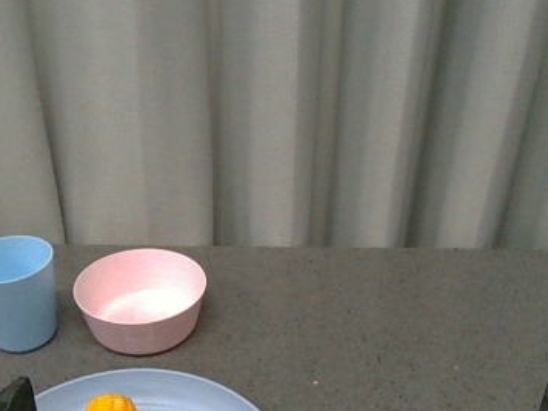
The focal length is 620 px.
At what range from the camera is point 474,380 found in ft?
1.68

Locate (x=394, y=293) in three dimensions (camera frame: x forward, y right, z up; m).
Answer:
(0.629, 0.122, -0.090)

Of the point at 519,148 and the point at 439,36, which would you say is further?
the point at 519,148

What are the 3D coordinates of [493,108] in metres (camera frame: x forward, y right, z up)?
(0.654, 0.223, 0.098)

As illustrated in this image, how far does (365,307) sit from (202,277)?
0.542 feet

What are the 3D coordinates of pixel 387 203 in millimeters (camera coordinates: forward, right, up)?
(701, 126, 1)

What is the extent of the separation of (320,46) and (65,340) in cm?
37.9

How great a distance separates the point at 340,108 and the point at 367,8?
10.5cm

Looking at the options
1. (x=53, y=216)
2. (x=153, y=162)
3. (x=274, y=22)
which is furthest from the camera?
(x=53, y=216)

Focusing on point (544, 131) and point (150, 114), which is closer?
point (150, 114)

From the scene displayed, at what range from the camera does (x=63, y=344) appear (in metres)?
0.54

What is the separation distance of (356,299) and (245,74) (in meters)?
0.25

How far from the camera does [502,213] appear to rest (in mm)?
735

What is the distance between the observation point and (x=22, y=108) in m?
0.62

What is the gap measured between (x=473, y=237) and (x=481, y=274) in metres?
0.07

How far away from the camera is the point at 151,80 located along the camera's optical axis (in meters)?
0.61

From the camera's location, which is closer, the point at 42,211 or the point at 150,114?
the point at 150,114

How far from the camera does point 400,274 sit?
2.182 feet

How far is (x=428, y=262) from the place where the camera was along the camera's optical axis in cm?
69.1

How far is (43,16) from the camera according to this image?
1.965 ft

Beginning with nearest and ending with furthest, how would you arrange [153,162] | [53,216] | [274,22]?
[274,22] → [153,162] → [53,216]

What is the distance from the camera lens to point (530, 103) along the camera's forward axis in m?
0.68

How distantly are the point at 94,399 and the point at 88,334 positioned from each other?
145 mm
